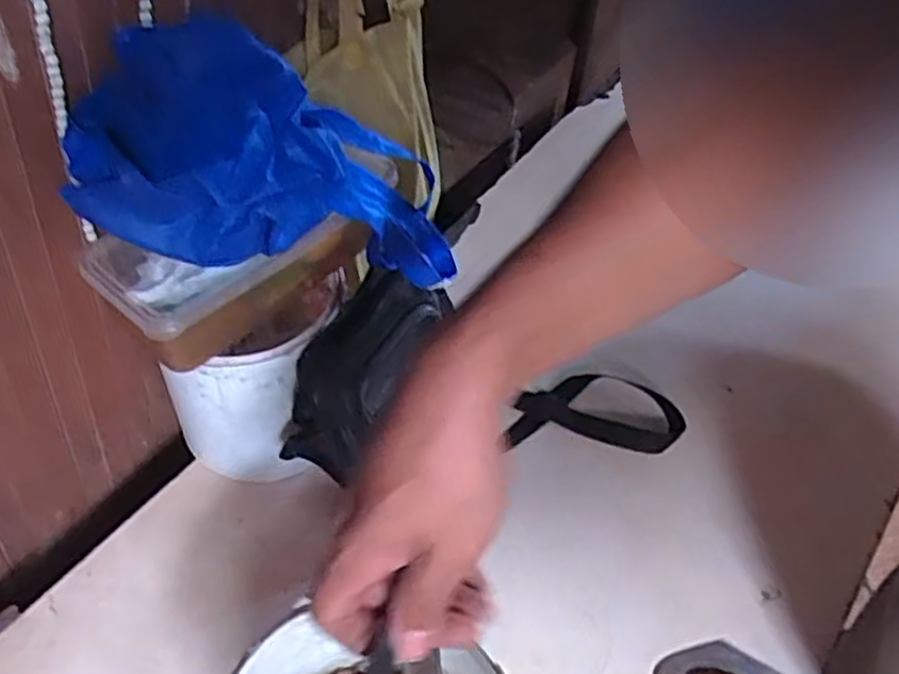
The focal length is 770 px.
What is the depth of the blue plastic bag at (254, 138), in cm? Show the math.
Edge pixels: (63, 197), (440, 230)
Physical size ≈ 29.8 cm
Size in the image = √((440 − 63)² + (230 − 197)²) = 378 px
Depth = focal length × physical size ÷ size in the image = 770 × 29.8 ÷ 378 = 60.7 cm
